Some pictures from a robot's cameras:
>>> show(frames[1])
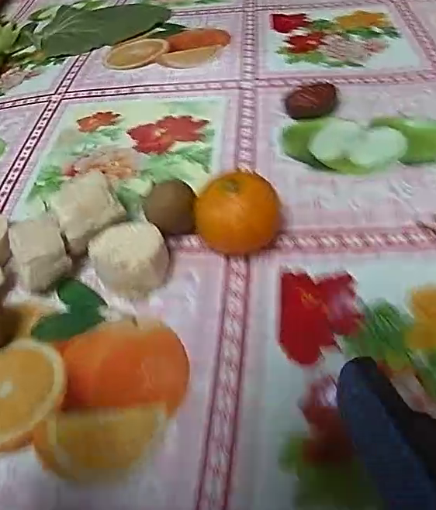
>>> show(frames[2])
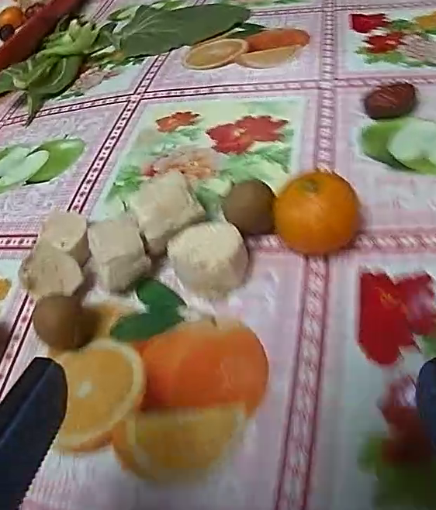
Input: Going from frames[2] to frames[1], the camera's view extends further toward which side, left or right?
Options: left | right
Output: right
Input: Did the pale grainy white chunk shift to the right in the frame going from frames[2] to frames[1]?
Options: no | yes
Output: no
